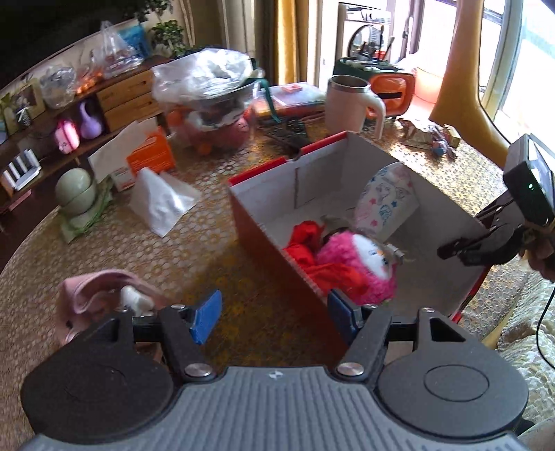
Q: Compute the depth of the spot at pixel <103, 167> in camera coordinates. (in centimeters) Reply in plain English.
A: The spot at pixel <103, 167> sits 40.7 cm from the camera.
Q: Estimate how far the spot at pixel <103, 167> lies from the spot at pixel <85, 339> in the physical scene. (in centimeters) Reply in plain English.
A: The direct distance between the spot at pixel <85, 339> and the spot at pixel <103, 167> works out to 46.0 cm.
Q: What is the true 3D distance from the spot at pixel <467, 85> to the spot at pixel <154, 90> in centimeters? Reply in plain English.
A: The Euclidean distance from the spot at pixel <467, 85> to the spot at pixel <154, 90> measures 107.4 cm.
